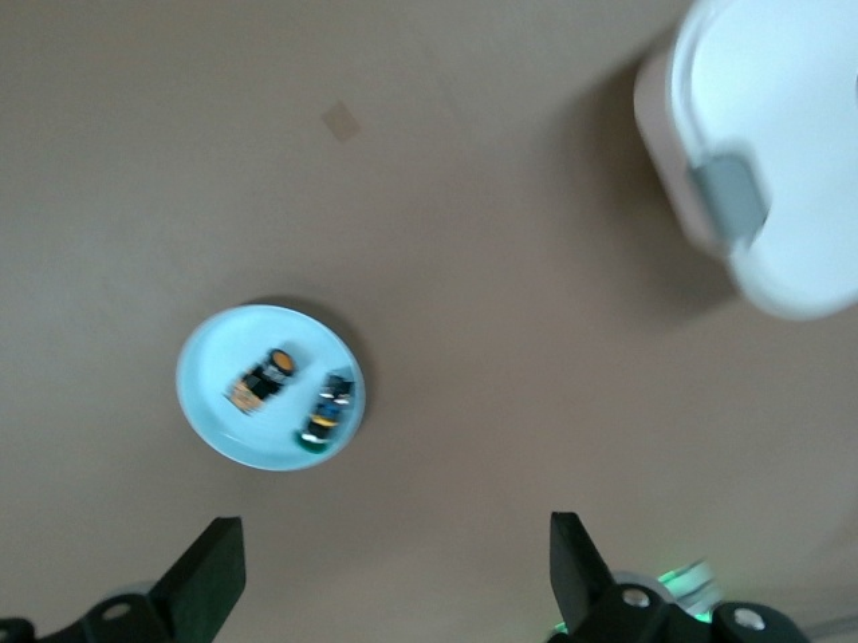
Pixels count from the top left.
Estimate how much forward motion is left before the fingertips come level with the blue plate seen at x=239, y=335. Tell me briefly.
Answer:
Approximately 14.2 inches.
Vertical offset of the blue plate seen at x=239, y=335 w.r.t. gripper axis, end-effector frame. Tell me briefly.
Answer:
Shift 0.9 inches up to line up.
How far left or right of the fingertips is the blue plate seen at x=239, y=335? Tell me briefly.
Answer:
7.3 inches left, roughly.
